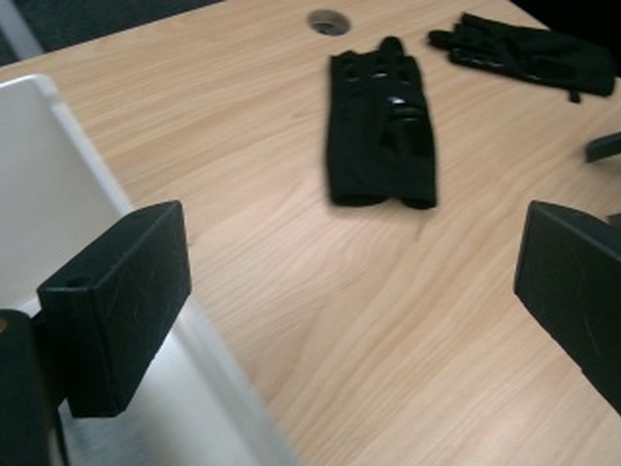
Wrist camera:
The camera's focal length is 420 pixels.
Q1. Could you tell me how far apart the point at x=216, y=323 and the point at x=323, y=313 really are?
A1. 7.3 cm

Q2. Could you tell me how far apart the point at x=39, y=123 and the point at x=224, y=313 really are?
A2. 15.2 cm

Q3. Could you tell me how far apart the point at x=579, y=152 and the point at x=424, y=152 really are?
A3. 18.5 cm

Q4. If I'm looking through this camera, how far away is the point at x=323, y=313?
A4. 29.5 cm

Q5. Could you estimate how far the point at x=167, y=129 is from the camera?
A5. 36.4 cm

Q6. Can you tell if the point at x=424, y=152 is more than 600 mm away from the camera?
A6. no

